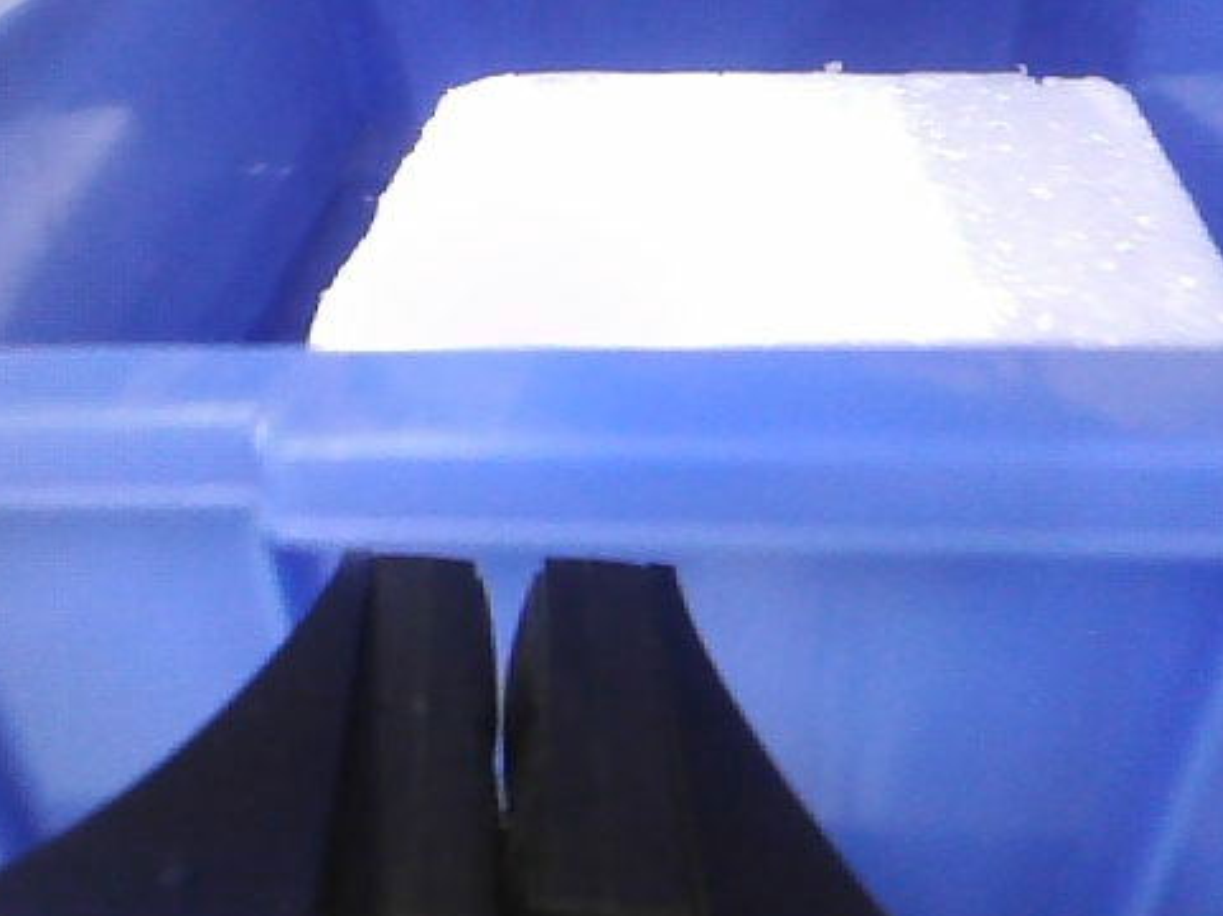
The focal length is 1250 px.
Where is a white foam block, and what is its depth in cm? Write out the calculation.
Position in the image: (781, 212)
Endpoints: (376, 212), (1195, 207)
Span in pixels = √((1195 - 376)² + (212 - 207)²) = 819 px
True span ≈ 24.2 cm
Depth = focal length · true span / span in pixels = 1250 · 24.2 / 819 = 36.9 cm
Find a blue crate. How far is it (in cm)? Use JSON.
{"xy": [753, 454], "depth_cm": 14.8}
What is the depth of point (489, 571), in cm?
16.0
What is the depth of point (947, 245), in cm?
35.9
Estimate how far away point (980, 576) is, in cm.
17.0
